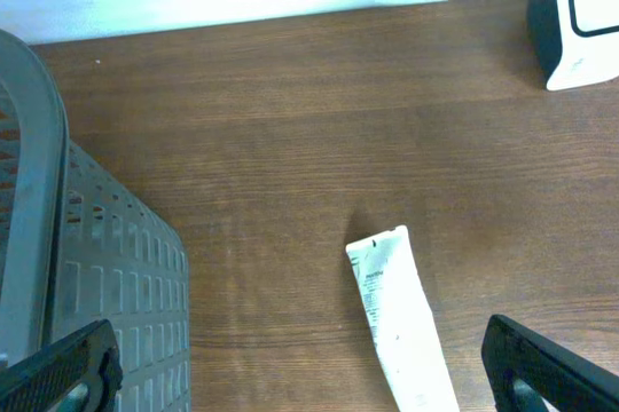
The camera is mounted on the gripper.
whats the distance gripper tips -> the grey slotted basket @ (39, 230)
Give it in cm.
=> Approximately 11.4 centimeters
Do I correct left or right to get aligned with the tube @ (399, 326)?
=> Right
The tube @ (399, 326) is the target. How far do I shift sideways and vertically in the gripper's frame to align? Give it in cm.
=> Right 9.2 centimeters, then down 18.6 centimeters
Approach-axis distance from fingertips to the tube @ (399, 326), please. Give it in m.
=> Approximately 0.197 meters
